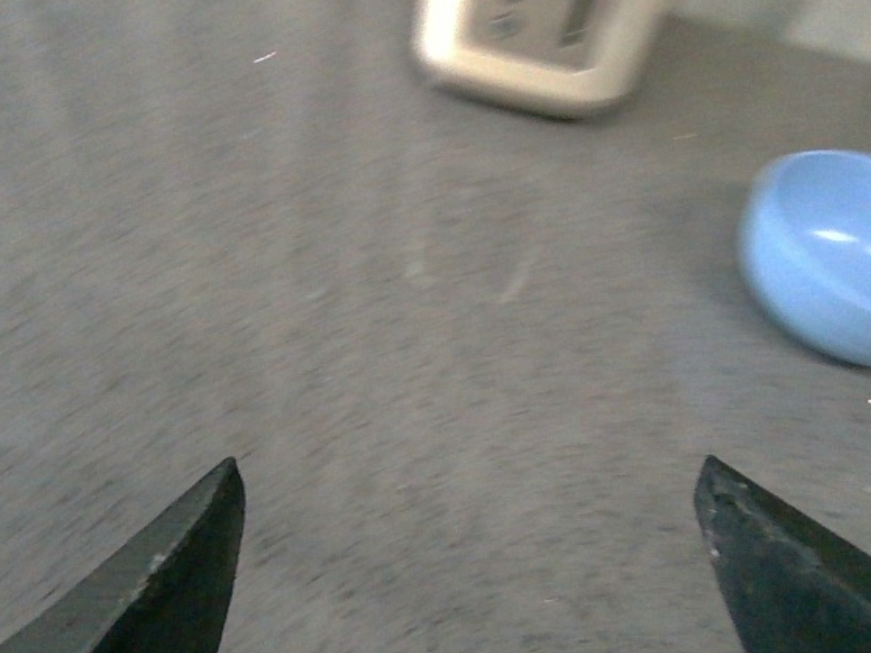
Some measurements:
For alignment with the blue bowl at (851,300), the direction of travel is right.
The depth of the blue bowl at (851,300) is 28.5 centimeters.
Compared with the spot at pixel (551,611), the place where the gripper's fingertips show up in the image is higher.
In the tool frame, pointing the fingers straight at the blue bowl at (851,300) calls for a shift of 19.9 centimeters right and 5.4 centimeters down.
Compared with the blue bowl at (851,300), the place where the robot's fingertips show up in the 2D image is lower.
